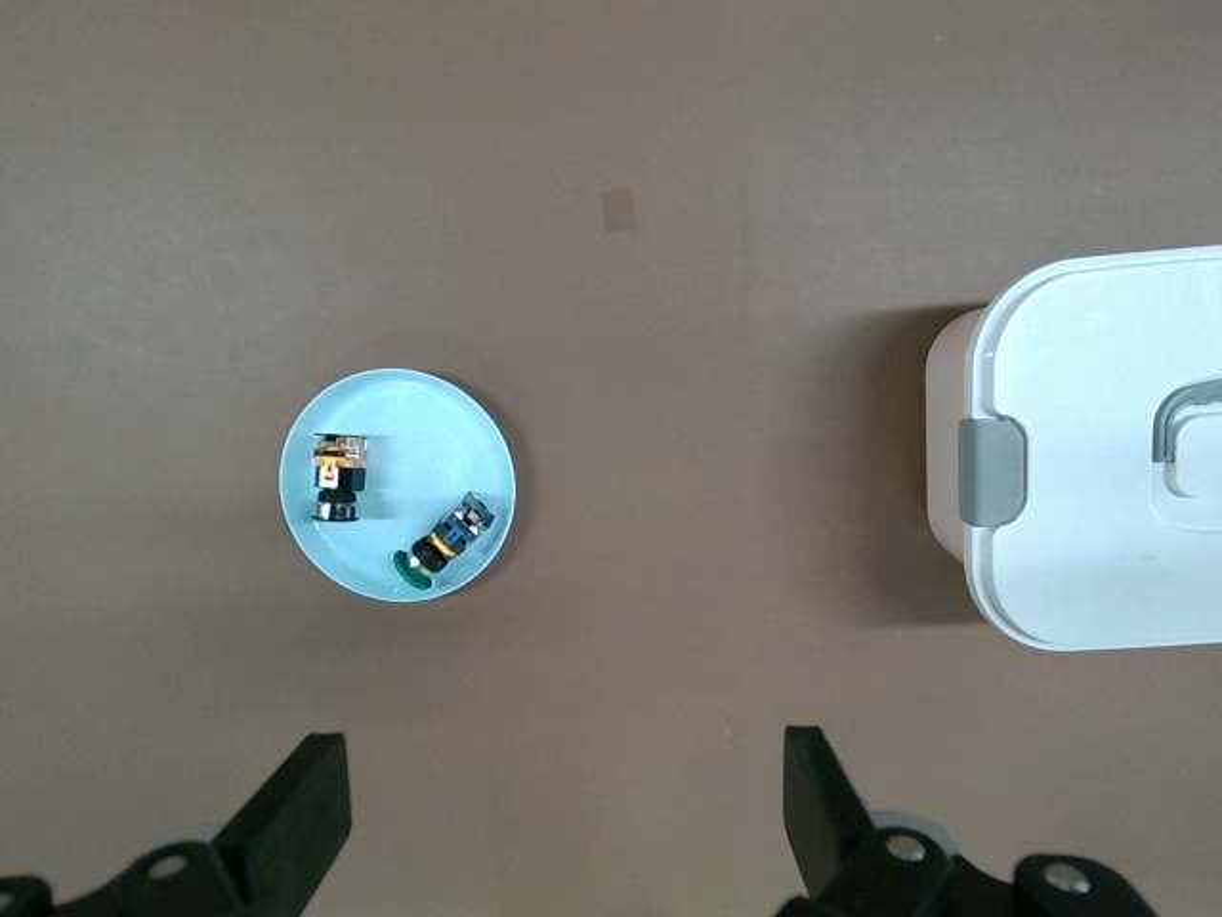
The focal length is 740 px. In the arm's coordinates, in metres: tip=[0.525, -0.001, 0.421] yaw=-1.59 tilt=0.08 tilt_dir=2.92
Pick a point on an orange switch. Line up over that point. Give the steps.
Orange switch: at (340, 476)
Where the gripper would land: (612, 456)
Offset right in the image ≈ -0.204 m
Offset up in the image ≈ -0.006 m
Image right, in the arm's axes = (cos(yaw), sin(yaw)) = (cos(-1.59), sin(-1.59)) = (-0.019, -1.000)
Image up, in the arm's axes = (-sin(yaw), cos(yaw)) = (1.000, -0.019)
Move = offset right × image right + offset up × image up = -0.204 × (-0.019, -1.000) + (-0.006) × (1.000, -0.019) = (-0.002, 0.204) m
Goal = tip + move = (0.525, -0.001) + (-0.002, 0.204) = (0.523, 0.203) m
Distance to move = √((-0.002)² + 0.204²) = 0.204 m
Lined up already (within 0.02 m)? 0.204 ≥ 0.02, so no
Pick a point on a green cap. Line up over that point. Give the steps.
Green cap: at (447, 537)
Where the gripper would land: (612, 456)
Offset right in the image ≈ -0.126 m
Offset up in the image ≈ -0.054 m
Image right, in the arm's axes = (cos(yaw), sin(yaw)) = (cos(-1.59), sin(-1.59)) = (-0.019, -1.000)
Image up, in the arm's axes = (-sin(yaw), cos(yaw)) = (1.000, -0.019)
Move = offset right × image right + offset up × image up = -0.126 × (-0.019, -1.000) + (-0.054) × (1.000, -0.019) = (-0.052, 0.127) m
Goal = tip + move = (0.525, -0.001) + (-0.052, 0.127) = (0.473, 0.126) m
Distance to move = √((-0.052)² + 0.127²) = 0.137 m
Lined up already (within 0.02 m)? 0.137 ≥ 0.02, so no
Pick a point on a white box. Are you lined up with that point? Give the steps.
White box: at (1096, 476)
Where the gripper would land: (612, 456)
Offset right in the image ≈ 0.283 m
Offset up in the image ≈ 0.006 m (measured parallel to the ground, though from here the point appears below the landing spot)
Image right, in the arm's axes = (cos(yaw), sin(yaw)) = (cos(-1.59), sin(-1.59)) = (-0.019, -1.000)
Image up, in the arm's axes = (-sin(yaw), cos(yaw)) = (1.000, -0.019)
Move = offset right × image right + offset up × image up = 0.283 × (-0.019, -1.000) + 0.006 × (1.000, -0.019) = (0.001, -0.283) m
Goal = tip + move = (0.525, -0.001) + (0.001, -0.283) = (0.526, -0.284) m
Distance to move = √(0.001² + (-0.283)²) = 0.283 m
Lined up (within 0.02 m)? 0.283 ≥ 0.02, so no
